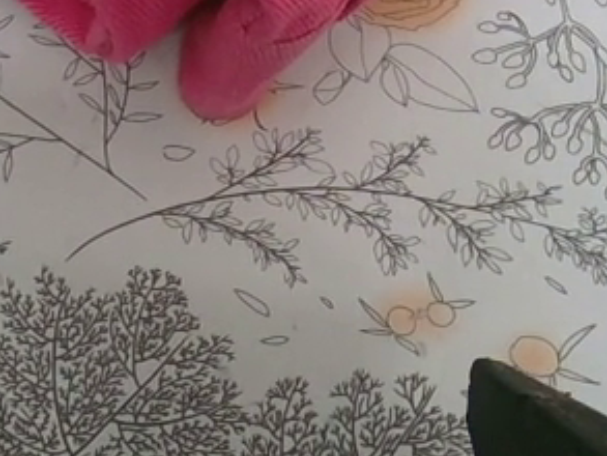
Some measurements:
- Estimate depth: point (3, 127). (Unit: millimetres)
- 182 millimetres
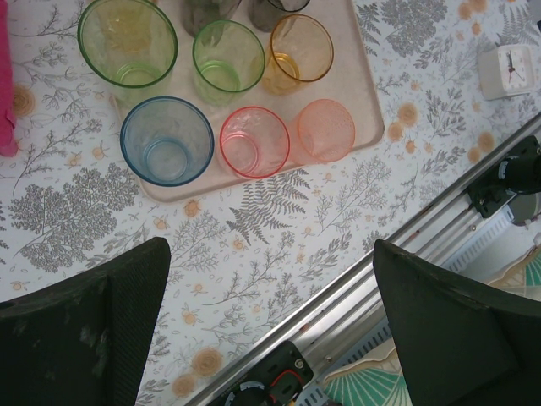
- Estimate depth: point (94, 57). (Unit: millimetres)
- 303 millimetres
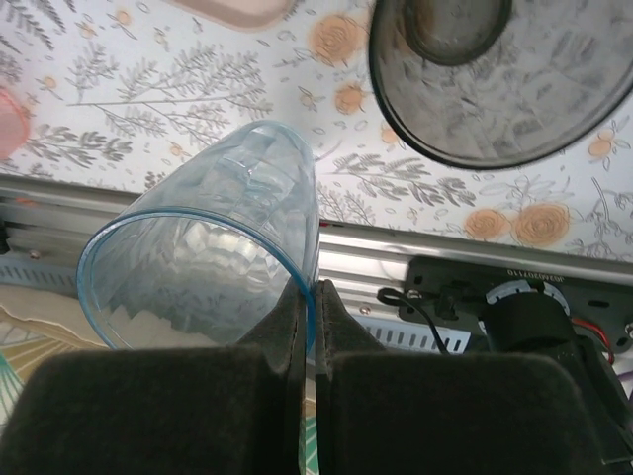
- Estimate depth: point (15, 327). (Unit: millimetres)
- 335 millimetres
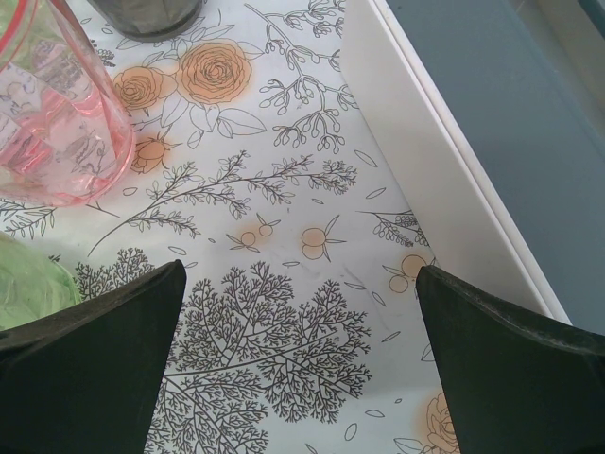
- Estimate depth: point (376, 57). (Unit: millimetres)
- 152 millimetres
